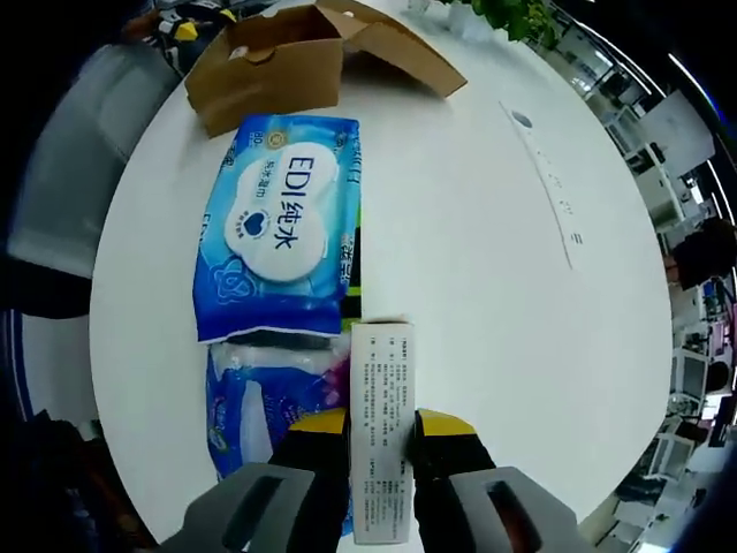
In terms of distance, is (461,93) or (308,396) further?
(461,93)

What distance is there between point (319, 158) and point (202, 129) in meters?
0.193

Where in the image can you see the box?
[276, 52]

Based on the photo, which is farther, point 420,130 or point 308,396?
point 420,130

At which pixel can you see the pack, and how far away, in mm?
[282,242], 141 mm

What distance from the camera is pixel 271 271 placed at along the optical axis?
0.452 feet

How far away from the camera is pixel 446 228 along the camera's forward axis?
198mm

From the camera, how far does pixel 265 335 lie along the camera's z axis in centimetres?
12.6

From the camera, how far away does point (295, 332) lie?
0.129 meters

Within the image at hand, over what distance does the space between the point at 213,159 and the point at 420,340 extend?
262 mm

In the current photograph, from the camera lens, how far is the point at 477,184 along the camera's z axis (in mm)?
215

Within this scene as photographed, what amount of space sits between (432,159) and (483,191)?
6.0cm

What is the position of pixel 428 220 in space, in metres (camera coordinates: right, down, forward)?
(0.042, -0.063, 0.196)

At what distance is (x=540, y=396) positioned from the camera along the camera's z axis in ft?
0.608

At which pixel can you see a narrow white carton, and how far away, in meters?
(380, 438), 0.089 meters

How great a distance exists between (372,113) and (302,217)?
0.170 meters

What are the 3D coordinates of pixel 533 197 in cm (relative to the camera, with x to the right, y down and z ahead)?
(18.1, -11.5, 22.9)

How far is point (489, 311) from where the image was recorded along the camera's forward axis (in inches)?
7.50

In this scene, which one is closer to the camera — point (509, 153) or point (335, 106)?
point (335, 106)

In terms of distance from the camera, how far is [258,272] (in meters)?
0.137
